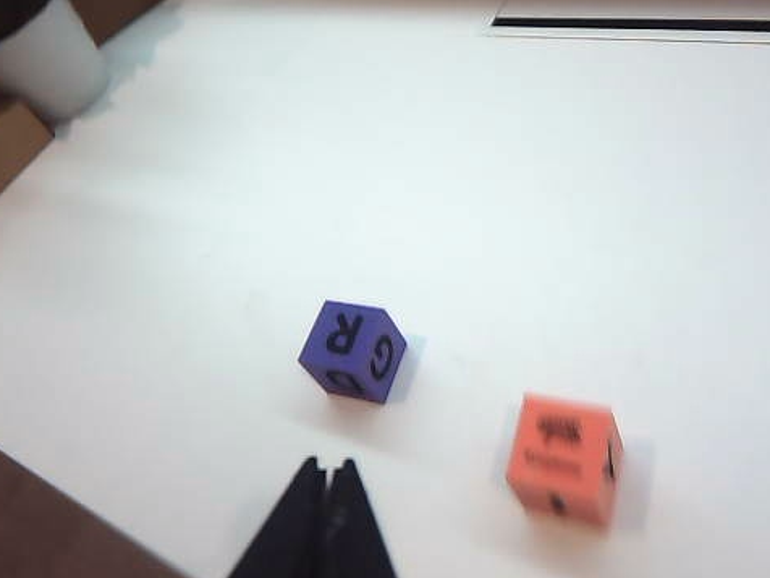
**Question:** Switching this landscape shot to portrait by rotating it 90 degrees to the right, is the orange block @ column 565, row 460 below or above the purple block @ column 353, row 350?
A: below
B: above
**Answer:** A

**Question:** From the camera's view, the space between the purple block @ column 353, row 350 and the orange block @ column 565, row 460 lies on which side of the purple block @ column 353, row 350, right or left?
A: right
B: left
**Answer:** A

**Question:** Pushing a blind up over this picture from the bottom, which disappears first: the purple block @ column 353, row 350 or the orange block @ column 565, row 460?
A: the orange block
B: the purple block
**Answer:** A

